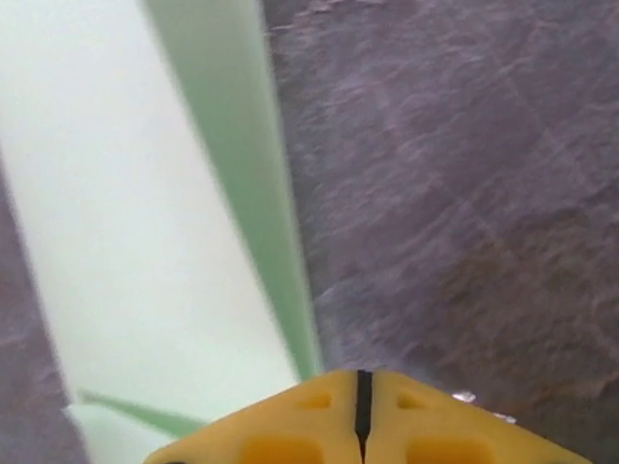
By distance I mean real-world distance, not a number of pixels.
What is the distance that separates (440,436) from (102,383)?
0.418ft

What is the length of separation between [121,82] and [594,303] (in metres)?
0.110

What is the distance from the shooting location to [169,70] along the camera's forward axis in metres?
0.124

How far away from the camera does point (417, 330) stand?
0.329ft

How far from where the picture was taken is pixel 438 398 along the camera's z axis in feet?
0.265

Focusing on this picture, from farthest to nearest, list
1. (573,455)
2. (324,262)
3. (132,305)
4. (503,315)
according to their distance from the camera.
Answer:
(132,305), (324,262), (503,315), (573,455)

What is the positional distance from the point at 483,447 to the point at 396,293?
0.114ft

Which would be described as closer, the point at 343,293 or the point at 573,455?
the point at 573,455

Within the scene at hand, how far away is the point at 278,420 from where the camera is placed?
77mm

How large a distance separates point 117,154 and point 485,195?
0.307ft

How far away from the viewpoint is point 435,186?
9.1 centimetres

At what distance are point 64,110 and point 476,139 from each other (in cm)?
11.3

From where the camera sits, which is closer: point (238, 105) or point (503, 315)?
point (503, 315)

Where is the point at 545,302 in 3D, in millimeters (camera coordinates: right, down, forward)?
(35, 11, 84)

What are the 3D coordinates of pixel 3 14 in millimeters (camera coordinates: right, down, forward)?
(-83, -60, 161)

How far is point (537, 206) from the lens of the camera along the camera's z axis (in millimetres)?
81

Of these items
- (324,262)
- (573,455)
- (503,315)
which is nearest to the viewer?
(573,455)

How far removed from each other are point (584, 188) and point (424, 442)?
0.040m

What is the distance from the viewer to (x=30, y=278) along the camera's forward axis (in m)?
0.187

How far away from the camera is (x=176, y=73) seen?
0.123 m

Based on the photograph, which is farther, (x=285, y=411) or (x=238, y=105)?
(x=238, y=105)

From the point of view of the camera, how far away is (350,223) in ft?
0.340

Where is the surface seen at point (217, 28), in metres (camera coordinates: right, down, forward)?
(-0.018, -0.040, 0.113)
